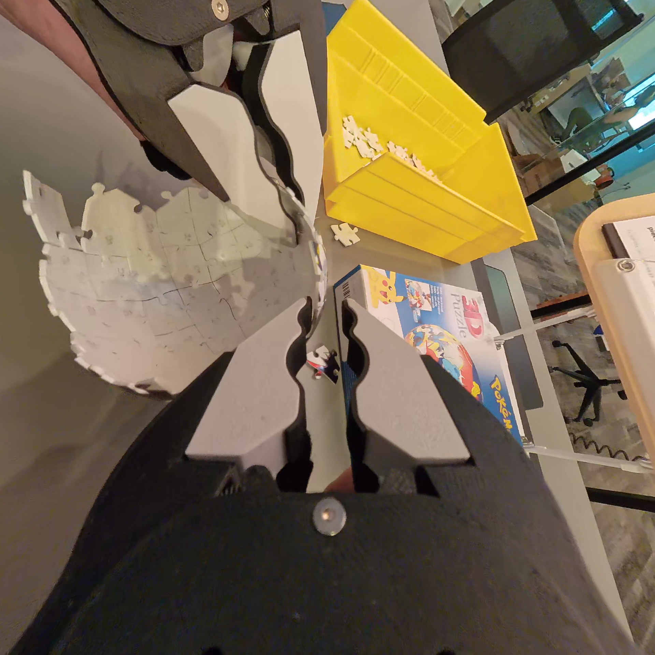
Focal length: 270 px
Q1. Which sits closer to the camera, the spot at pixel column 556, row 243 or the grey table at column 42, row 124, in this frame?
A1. grey table at column 42, row 124

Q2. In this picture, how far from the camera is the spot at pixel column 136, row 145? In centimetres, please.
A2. 21.8

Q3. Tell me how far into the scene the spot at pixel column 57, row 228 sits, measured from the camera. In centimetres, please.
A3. 12.7

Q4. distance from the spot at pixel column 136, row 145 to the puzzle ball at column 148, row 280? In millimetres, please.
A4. 128

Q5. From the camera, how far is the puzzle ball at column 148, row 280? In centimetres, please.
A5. 17.4

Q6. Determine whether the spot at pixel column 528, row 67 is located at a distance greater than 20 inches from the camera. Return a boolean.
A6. true

